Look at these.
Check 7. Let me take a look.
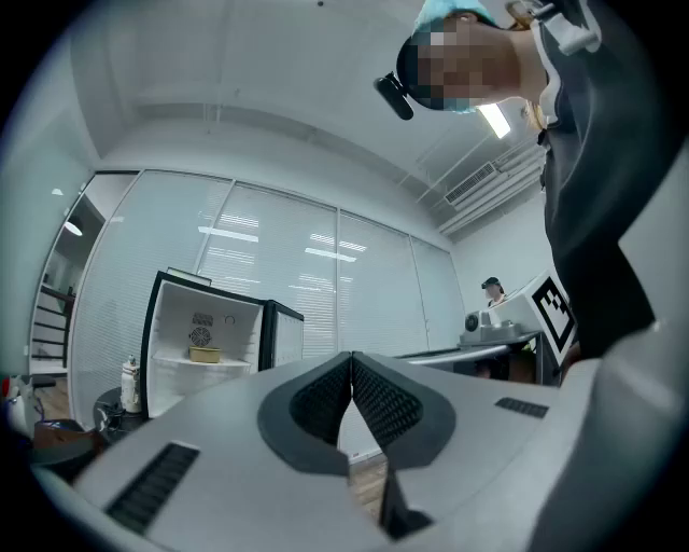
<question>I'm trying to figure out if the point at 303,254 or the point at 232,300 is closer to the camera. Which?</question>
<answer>point at 232,300</answer>
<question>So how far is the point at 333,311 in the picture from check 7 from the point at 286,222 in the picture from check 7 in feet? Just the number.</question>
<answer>2.9</answer>
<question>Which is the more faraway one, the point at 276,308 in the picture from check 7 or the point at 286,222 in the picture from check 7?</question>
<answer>point at 286,222 in the picture from check 7</answer>
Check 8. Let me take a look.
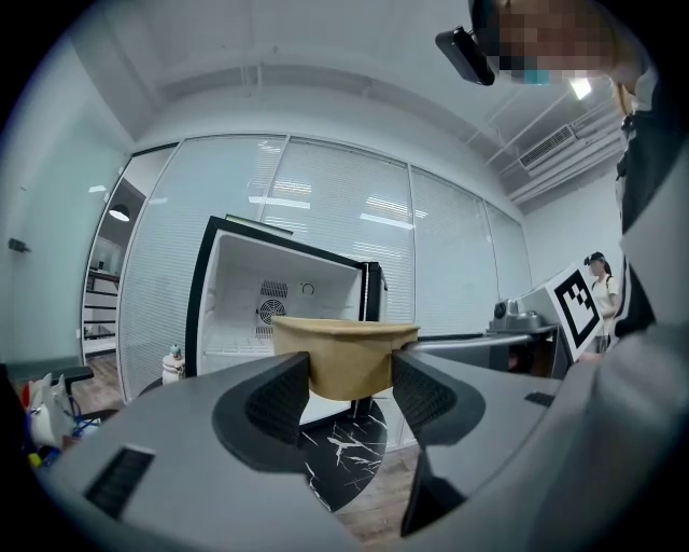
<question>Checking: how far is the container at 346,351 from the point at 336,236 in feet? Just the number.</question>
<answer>3.2</answer>
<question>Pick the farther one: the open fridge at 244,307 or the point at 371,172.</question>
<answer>point at 371,172</answer>
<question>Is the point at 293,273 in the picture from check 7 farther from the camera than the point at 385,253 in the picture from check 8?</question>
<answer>Yep</answer>
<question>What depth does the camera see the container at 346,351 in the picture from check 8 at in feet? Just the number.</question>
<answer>0.3</answer>
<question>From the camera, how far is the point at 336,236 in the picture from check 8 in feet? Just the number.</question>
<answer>3.4</answer>
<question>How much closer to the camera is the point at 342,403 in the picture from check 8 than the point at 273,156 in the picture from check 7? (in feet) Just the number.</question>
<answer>3.8</answer>
